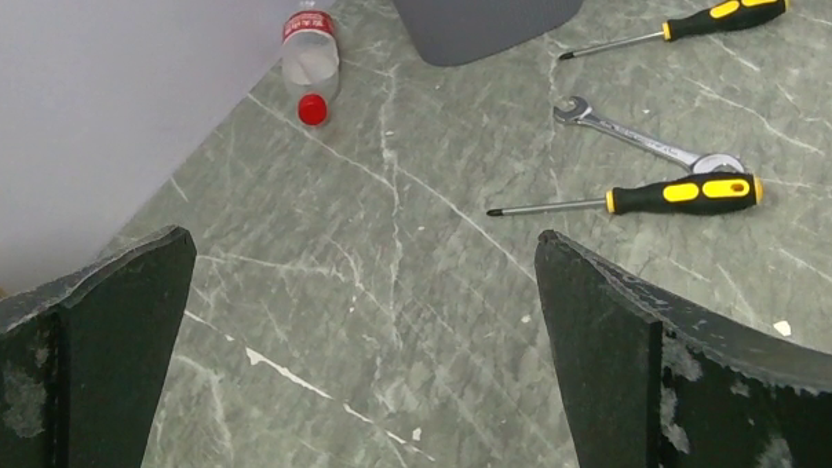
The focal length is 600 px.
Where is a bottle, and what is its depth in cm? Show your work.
Position in the image: (309, 54)
Edge pixels: (281, 64), (338, 64)
Apparent size = 338 - 281 = 57 px
Physical size ~ 7.3 cm
Depth = focal length * physical size / apparent size = 600 * 7.3 / 57 = 76.8 cm
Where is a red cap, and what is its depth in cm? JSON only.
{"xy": [313, 106], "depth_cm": 65.4}
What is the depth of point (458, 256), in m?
0.493
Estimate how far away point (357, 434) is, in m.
0.421
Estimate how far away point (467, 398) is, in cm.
41.0
